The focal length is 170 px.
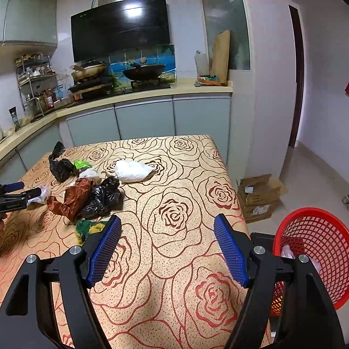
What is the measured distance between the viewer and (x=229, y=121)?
1.039 metres

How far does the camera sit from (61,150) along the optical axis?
36.0 cm

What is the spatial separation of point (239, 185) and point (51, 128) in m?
1.283

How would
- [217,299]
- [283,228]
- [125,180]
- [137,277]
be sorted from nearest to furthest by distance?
[217,299] → [137,277] → [283,228] → [125,180]

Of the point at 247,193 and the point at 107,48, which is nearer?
the point at 247,193

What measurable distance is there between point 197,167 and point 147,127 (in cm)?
74.0

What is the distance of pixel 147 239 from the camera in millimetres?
222

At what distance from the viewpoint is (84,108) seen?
2.895ft

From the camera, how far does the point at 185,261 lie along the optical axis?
190 mm

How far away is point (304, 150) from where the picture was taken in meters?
1.725

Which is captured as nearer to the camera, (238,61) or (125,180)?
(125,180)

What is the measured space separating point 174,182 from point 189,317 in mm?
242

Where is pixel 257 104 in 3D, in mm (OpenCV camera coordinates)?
(428, -362, 717)

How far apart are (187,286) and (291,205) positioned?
4.218 ft

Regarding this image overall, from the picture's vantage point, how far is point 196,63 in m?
1.240

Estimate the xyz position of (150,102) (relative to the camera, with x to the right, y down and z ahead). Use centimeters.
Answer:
(-14.0, -43.9, 92.6)

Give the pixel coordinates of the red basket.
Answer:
[330, 242]

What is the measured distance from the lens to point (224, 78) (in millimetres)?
897
